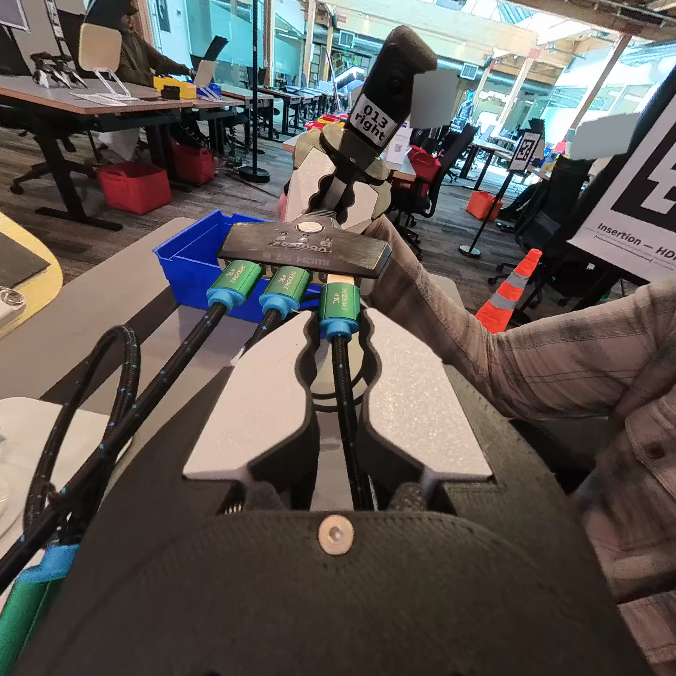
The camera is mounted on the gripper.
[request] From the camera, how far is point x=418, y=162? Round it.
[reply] 217 centimeters
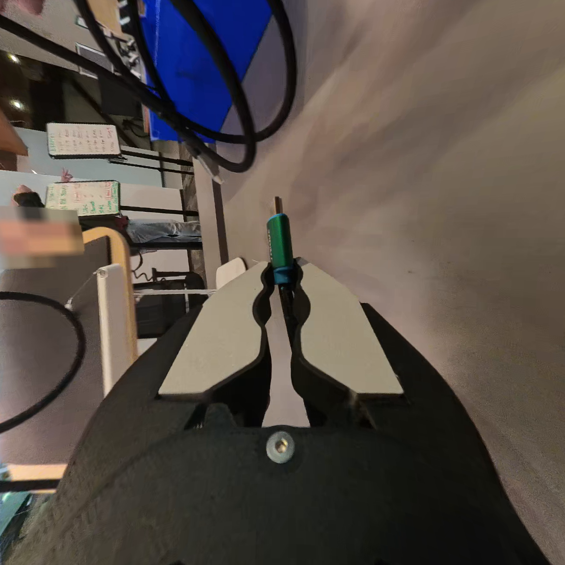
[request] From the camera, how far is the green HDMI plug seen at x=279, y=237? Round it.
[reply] 11 centimeters
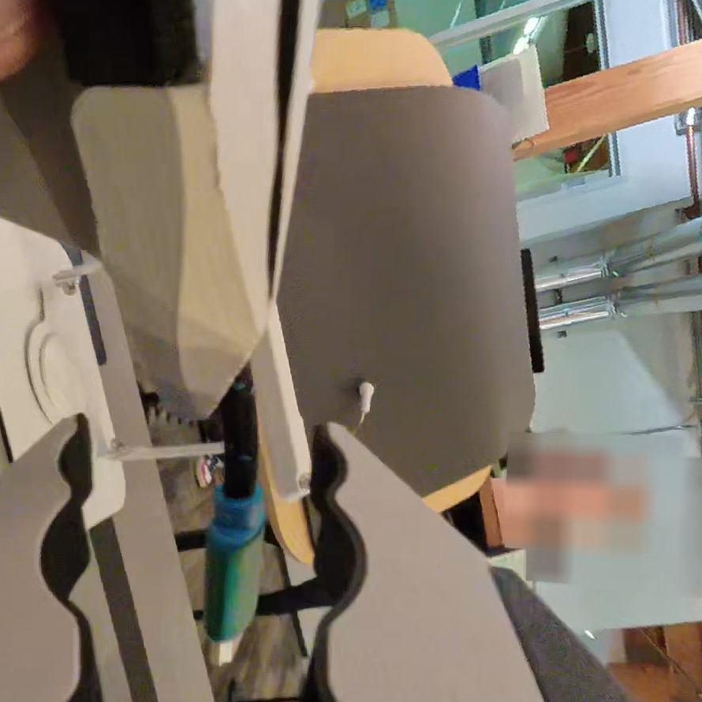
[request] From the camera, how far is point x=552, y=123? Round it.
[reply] 276 centimeters
